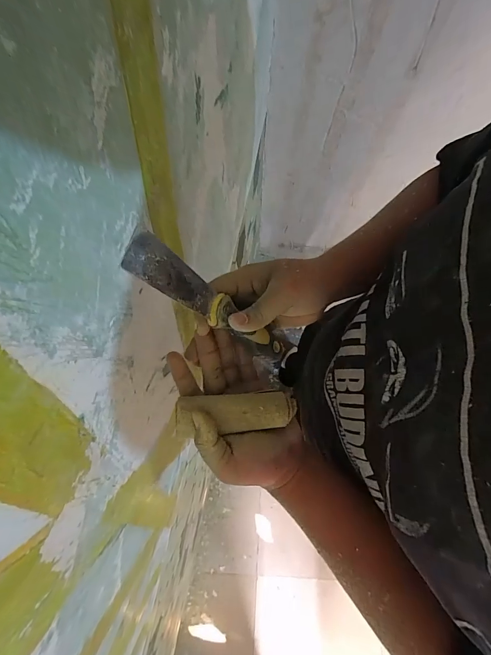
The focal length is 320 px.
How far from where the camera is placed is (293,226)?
55.08 inches

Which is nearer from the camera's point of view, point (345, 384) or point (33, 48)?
point (33, 48)

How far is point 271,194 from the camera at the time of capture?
3.897 ft

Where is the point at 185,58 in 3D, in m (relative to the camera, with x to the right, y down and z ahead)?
(-0.047, -0.208, 0.245)

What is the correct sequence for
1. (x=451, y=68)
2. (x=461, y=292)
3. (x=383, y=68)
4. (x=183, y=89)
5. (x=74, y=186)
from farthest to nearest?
1. (x=383, y=68)
2. (x=451, y=68)
3. (x=183, y=89)
4. (x=461, y=292)
5. (x=74, y=186)

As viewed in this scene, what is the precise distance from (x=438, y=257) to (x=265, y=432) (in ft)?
0.654

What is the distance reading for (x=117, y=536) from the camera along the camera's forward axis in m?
0.332

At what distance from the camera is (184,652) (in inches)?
58.16

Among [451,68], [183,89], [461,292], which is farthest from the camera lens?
[451,68]

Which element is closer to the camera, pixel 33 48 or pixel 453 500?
pixel 33 48

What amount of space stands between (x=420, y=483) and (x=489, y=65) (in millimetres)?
892

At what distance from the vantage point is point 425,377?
18.8cm

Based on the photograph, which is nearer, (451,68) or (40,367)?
(40,367)

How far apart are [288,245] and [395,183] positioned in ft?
1.944

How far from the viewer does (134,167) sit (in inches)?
8.08

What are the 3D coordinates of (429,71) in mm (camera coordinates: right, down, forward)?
(392, -548, 676)

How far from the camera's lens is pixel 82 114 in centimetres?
14.7

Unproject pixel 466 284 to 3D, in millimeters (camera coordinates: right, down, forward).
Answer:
(120, -23, 171)

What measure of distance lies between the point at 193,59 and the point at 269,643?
2.102m

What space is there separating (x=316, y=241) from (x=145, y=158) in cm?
137.3

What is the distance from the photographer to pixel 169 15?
8.11 inches

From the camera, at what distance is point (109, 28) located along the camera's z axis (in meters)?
0.152

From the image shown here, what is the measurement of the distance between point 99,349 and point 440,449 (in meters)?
0.206
